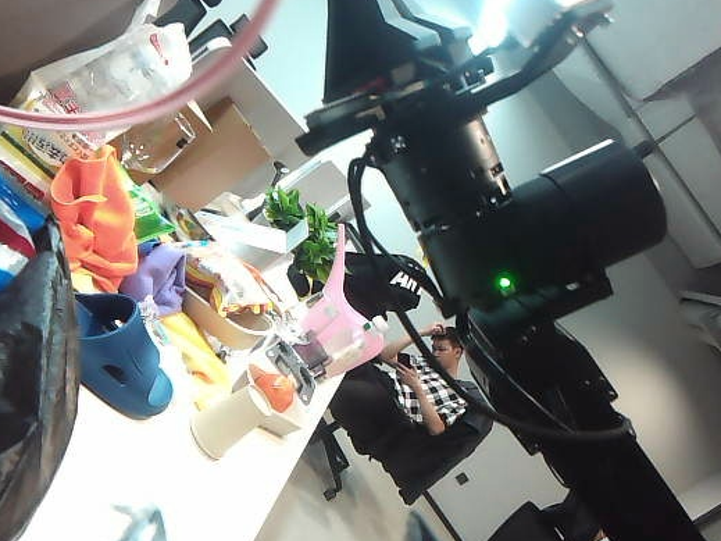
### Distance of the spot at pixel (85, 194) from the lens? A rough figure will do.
82 cm

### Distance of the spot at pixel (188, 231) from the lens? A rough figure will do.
122 cm

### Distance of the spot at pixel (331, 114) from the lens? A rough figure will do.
27 cm

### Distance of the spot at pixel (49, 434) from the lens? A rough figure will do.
18 cm

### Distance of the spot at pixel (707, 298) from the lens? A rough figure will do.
473 cm

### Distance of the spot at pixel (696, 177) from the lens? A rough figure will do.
404 cm

